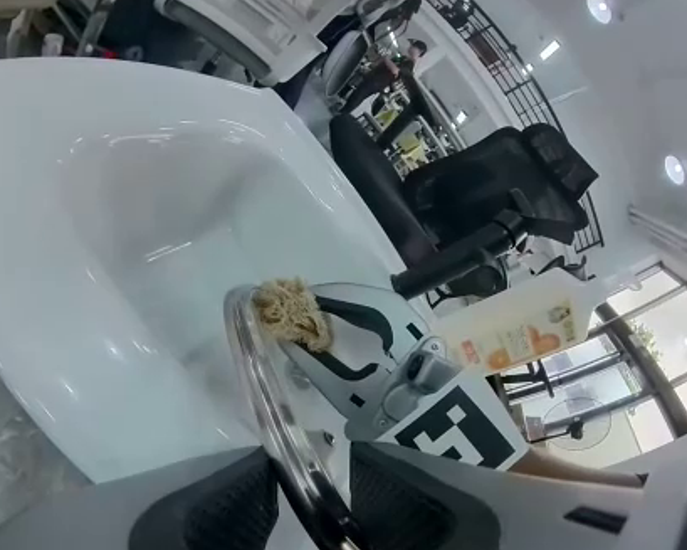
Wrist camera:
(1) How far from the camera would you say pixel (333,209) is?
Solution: Roughly 0.309 m
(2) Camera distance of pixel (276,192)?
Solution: Roughly 0.283 m
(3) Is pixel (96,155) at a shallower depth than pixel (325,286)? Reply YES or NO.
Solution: YES
